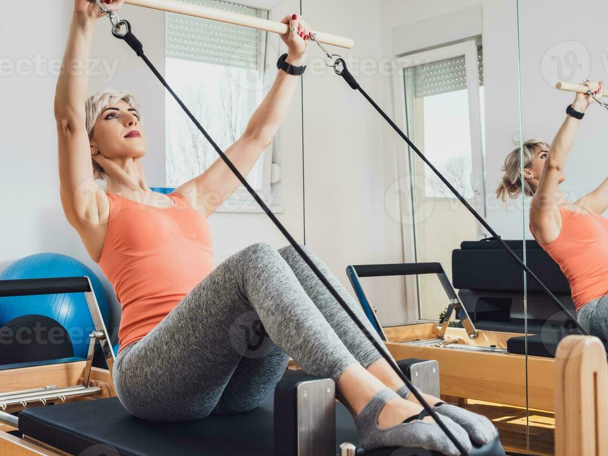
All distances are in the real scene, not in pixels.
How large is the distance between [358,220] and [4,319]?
1.82 meters

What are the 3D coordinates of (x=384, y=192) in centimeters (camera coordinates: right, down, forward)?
(28, -12, 258)

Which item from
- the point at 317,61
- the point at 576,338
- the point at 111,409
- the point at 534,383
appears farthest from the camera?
the point at 317,61

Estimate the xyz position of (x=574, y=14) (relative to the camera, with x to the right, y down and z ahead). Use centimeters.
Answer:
(75, -59, 203)

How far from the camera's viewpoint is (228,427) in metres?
1.53

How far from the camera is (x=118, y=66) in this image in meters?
4.10

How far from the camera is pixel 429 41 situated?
7.77 ft

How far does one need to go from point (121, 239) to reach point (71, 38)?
481 mm

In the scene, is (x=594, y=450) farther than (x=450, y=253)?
No

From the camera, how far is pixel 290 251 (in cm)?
151

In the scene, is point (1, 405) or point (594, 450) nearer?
point (594, 450)

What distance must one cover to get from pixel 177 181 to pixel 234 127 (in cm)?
50

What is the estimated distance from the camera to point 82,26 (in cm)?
160

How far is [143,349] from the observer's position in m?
1.54

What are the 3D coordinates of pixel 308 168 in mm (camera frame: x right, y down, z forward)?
(19, -253, 3103)

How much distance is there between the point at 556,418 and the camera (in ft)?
3.36

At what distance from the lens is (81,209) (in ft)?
5.59

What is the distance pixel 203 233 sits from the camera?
189 centimetres

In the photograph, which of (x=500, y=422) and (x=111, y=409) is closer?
(x=111, y=409)

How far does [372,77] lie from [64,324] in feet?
6.18

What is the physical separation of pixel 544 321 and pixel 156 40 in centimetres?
258

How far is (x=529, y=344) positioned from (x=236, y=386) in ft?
3.12

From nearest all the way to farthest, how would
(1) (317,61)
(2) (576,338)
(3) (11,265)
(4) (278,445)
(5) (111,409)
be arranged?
(2) (576,338), (4) (278,445), (5) (111,409), (1) (317,61), (3) (11,265)
